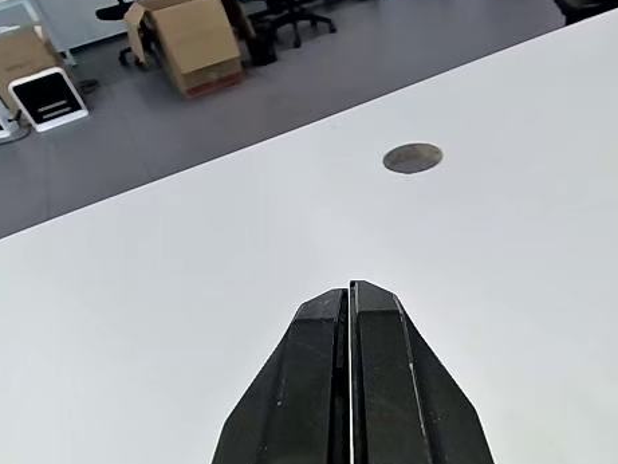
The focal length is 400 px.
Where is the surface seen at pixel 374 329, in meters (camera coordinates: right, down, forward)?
(0.012, 0.018, 0.071)

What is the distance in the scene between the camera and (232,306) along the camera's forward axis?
29.4cm

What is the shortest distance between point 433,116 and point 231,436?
0.46 m

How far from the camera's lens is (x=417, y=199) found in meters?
0.35

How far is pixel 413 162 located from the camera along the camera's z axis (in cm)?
39.6

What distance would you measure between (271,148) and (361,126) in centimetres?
10.3

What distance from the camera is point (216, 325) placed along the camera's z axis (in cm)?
28.2

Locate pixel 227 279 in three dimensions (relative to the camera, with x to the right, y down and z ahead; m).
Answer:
(-0.064, 0.038, 0.318)

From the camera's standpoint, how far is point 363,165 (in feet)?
1.34

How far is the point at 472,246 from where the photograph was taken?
292 millimetres

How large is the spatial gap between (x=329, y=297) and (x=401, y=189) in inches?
11.51

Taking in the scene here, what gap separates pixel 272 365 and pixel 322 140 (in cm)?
41.6

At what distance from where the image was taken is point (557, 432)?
0.18 meters

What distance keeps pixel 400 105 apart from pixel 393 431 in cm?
48.3

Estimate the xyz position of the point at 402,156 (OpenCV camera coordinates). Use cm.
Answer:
(9.3, -7.4, 41.1)

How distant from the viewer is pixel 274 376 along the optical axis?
0.07 m

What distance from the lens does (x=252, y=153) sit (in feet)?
1.53
